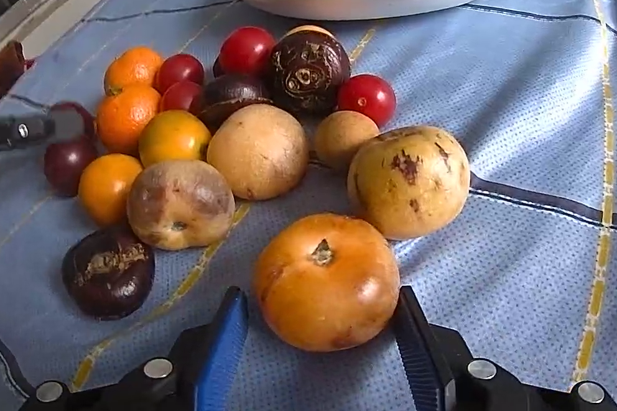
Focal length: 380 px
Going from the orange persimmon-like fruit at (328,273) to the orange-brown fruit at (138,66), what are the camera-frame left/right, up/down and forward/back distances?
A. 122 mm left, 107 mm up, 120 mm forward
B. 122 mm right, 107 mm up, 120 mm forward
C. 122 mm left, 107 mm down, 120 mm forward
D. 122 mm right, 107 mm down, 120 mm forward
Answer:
A
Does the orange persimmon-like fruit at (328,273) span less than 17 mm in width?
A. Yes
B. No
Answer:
B
